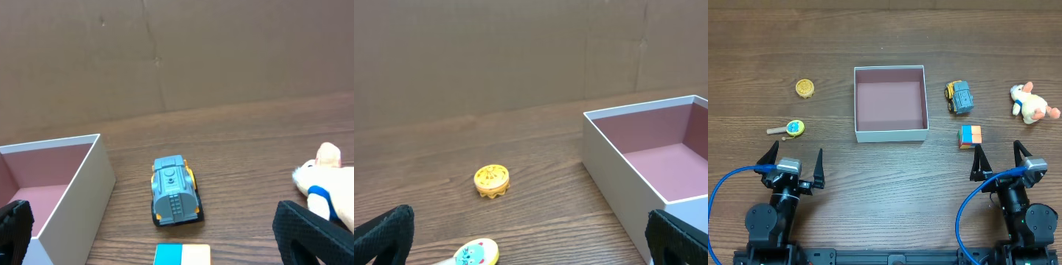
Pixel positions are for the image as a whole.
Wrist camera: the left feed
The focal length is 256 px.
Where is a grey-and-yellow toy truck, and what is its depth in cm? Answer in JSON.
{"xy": [175, 189], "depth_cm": 28.5}
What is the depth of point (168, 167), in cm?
32.5
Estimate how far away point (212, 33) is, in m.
0.539
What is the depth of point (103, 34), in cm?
57.5
